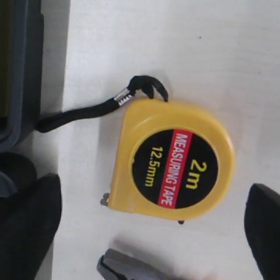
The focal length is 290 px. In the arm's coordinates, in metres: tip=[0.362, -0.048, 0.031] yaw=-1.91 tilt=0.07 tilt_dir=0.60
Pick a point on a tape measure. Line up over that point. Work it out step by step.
Tape measure: at (174, 160)
Going straight down, the gripper lands at: (152, 185)
Offset right in the image ~ 0.010 m
Offset up in the image ~ 0.013 m
Image right, in the arm's axes = (cos(yaw), sin(yaw)) = (cos(-1.91), sin(-1.91)) = (-0.333, -0.943)
Image up, in the arm's axes = (-sin(yaw), cos(yaw)) = (0.943, -0.333)
Move = offset right * image right + offset up * image up = 0.010 * (-0.333, -0.943) + 0.013 * (0.943, -0.333) = (0.009, -0.014) m
Target = tip + move = (0.362, -0.048) + (0.009, -0.014) = (0.371, -0.062) m
Distance to move = sqrt(0.009**2 + (-0.014)**2) = 0.017 m
Lined up to begin with (within 0.02 m)? 0.017 < 0.02, so yes
